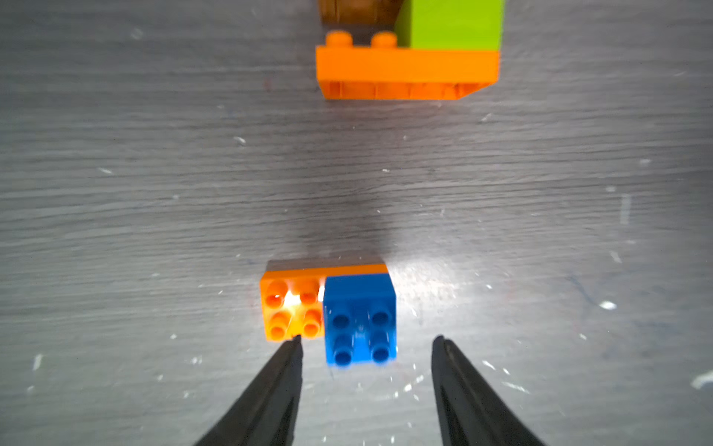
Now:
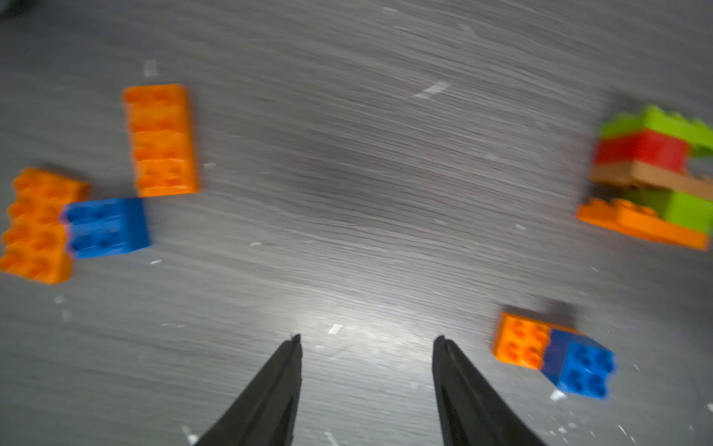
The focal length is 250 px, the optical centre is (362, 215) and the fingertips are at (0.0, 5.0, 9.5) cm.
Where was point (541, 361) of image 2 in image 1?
[320, 328]
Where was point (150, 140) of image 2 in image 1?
out of view
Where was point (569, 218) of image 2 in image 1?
[314, 101]
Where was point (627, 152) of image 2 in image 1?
out of view
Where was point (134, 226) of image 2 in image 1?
out of view
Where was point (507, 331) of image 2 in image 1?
[263, 300]
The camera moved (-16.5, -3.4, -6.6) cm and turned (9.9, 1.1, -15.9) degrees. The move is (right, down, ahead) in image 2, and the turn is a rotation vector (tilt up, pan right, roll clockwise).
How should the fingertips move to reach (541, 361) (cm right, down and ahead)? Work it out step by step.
Match in image 1: (320, 328)
Lens distortion: small
Corrected for the turn = (320, 328) rotated by (-9.9, -1.1, 15.9) degrees = (272, 366)
Shift in x = 272 - 541 = -269 px
Pixels from centre = 272 - 362 = -90 px
Depth = (focal length * move right - pixels from centre * move ahead) / shift = (250 * (-16.5) - (-90) * (-6.6)) / (-269) = (-4125 - 594) / (-269) = -4719 / (-269) = 17.5 cm
Right of the camera: about 12.5 cm
Down from the camera: about 9.6 cm
Offset = (right, down, depth) - fingertips = (12.5, 9.6, 17.5) - (0.0, 5.0, 9.5) = (12.5, 4.6, 8.0) cm
Between the fingers? no
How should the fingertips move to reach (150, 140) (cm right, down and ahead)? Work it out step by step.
Match in image 1: out of view, so can't triangulate
Depth: about 15.4 cm
Right of the camera: about -13.2 cm
Down from the camera: about -4.3 cm
Offset = (right, down, depth) - fingertips = (-13.2, -4.3, 15.4) - (0.0, 5.0, 9.5) = (-13.2, -9.3, 5.9) cm
Between the fingers? no
